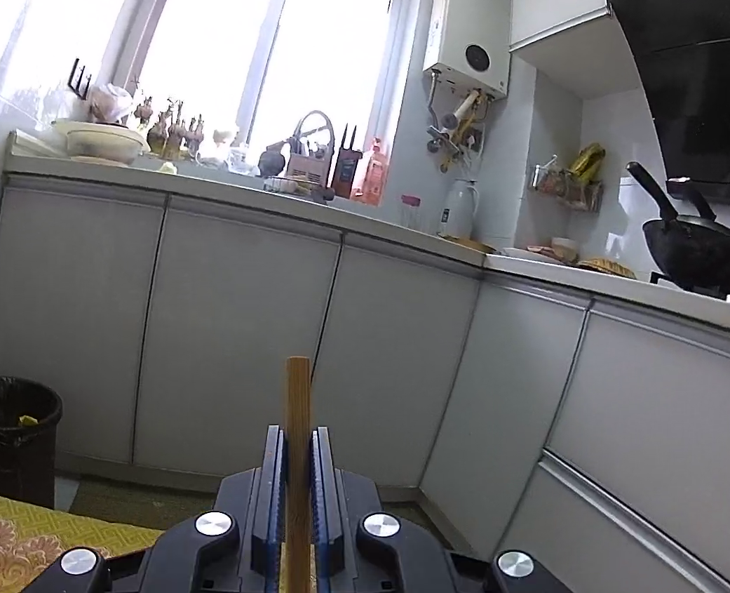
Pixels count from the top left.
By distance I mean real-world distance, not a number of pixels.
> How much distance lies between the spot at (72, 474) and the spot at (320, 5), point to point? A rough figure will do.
1950 millimeters.
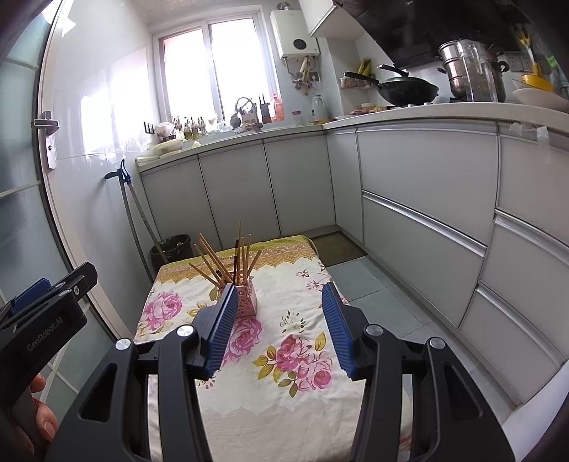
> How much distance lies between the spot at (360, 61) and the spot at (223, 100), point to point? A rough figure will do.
1263 millimeters.
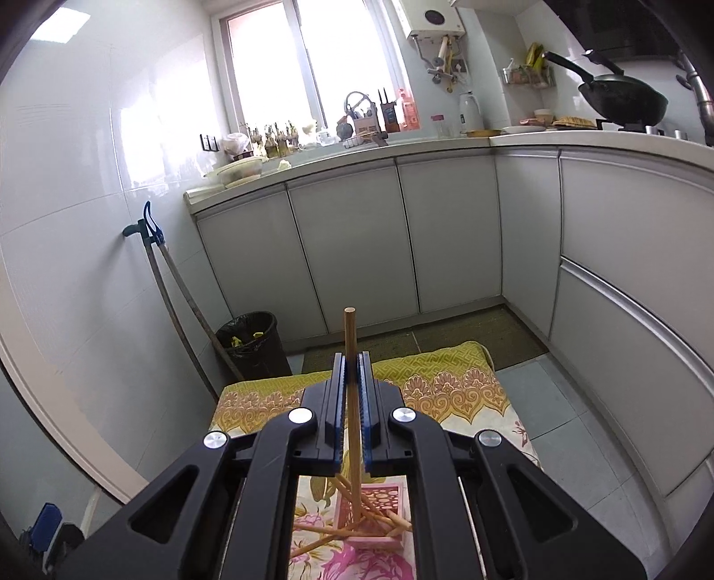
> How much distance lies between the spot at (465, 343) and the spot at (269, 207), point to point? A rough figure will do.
803 millimeters.
